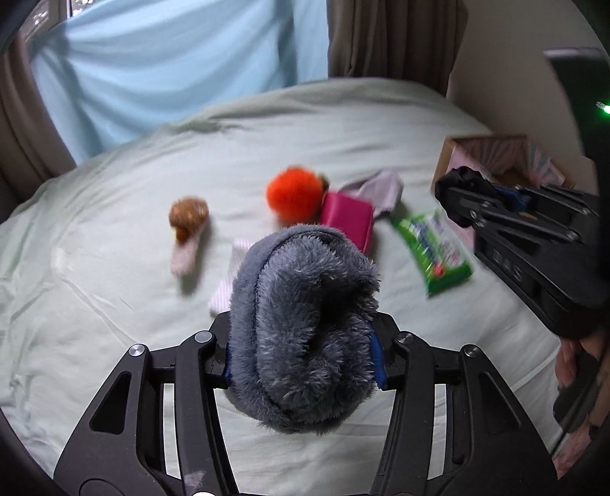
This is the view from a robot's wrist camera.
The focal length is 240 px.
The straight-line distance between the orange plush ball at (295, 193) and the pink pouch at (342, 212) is 2.4 inches.
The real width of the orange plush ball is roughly 2.8 inches.
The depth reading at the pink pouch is 10.8 inches.
